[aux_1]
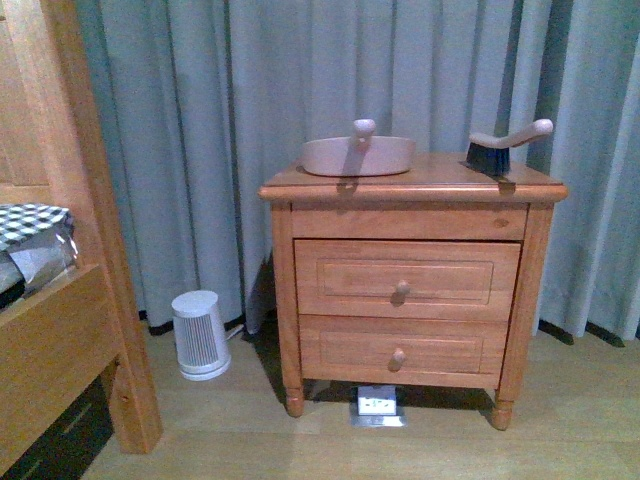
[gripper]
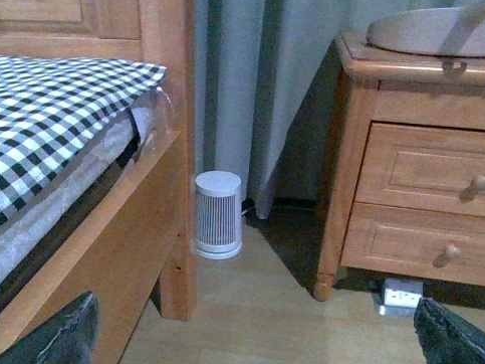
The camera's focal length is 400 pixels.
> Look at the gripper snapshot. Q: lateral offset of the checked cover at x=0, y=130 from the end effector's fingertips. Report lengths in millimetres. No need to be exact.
left 170 millimeters
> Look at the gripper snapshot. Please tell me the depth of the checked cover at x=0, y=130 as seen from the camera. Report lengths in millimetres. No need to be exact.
293 millimeters
